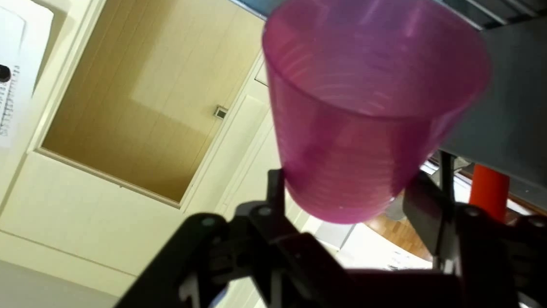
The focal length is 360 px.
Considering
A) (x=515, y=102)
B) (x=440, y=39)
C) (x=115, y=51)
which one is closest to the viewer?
(x=440, y=39)

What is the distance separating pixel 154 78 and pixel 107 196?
107.9 cm

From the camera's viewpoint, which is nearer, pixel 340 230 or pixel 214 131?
pixel 340 230

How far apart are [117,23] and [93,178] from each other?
4.153 ft

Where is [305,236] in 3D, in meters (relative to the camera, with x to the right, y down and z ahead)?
(0.009, 0.023, 0.101)

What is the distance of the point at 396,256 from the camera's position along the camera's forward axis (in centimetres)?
233.6

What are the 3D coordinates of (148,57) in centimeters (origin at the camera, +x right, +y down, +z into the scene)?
(-93.7, -72.5, 269.1)

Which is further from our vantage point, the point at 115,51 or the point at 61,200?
the point at 115,51

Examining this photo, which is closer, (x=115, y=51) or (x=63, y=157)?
(x=63, y=157)

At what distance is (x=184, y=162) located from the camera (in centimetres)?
290.4

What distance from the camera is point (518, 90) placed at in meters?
0.196

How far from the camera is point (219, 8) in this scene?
8.844 feet

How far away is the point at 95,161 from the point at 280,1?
9.231ft

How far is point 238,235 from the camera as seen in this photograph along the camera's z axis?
0.385ft

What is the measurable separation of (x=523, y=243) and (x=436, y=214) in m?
0.028

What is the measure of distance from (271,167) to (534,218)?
197.2cm

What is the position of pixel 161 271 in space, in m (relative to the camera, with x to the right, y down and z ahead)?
(-0.029, 0.030, 0.093)

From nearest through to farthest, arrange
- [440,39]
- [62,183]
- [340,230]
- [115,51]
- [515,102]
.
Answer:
[440,39] → [515,102] → [62,183] → [340,230] → [115,51]

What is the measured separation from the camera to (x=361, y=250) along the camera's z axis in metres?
2.307

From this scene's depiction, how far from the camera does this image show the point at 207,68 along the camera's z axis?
2.773 metres

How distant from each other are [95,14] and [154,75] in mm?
878

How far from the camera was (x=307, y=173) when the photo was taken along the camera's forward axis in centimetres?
13.2

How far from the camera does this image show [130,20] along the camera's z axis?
262.3 centimetres
